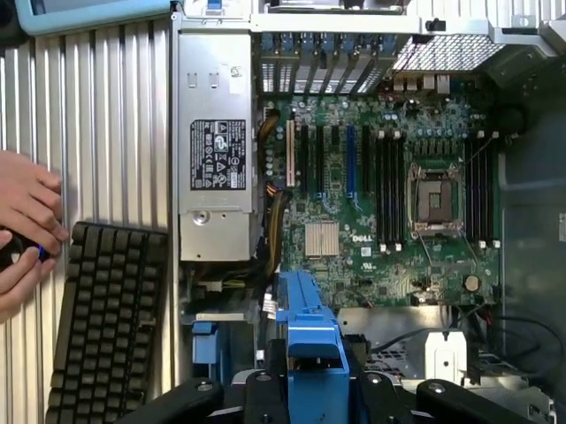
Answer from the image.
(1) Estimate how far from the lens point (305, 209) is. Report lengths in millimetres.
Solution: About 469 mm.
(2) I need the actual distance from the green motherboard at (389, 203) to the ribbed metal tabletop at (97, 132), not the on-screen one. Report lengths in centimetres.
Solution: About 41.4 cm.
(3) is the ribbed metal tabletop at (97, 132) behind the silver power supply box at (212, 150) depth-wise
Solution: Yes.
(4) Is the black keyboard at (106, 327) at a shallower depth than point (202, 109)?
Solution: No.
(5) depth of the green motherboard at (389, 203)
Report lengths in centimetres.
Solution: About 47.2 cm.
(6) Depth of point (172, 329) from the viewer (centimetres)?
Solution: About 32.0 cm.
